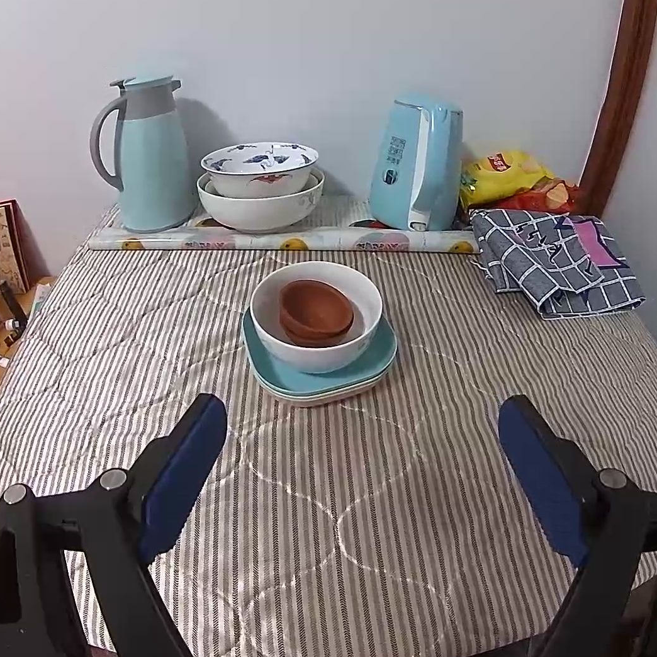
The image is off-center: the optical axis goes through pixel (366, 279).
- Output the position of the blue kettle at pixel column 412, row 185 relative to the camera: x, y, z in mm, axes x right, y up, z forward.
= (72, 161, 549)
- Estimate the camera-relative 3D coordinates of the light blue jug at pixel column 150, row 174. Units: mm. Axes: x right, y up, z forward.
= (-317, 180, 492)
